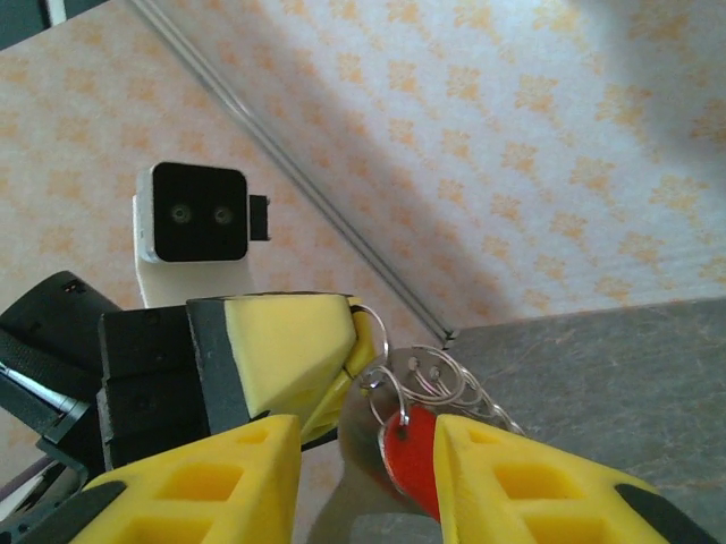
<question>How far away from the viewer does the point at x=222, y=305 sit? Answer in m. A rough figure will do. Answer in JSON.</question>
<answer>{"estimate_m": 0.14}</answer>
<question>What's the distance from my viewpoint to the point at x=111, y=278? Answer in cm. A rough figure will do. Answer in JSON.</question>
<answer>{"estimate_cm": 73}</answer>
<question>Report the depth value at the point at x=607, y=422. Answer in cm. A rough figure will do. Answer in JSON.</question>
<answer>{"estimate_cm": 53}</answer>
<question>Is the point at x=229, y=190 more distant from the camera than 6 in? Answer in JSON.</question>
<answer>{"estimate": true}</answer>
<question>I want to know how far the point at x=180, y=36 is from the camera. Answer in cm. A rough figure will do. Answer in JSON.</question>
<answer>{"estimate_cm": 83}</answer>
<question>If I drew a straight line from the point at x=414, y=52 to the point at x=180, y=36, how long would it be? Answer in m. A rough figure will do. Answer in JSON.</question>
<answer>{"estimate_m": 0.51}</answer>
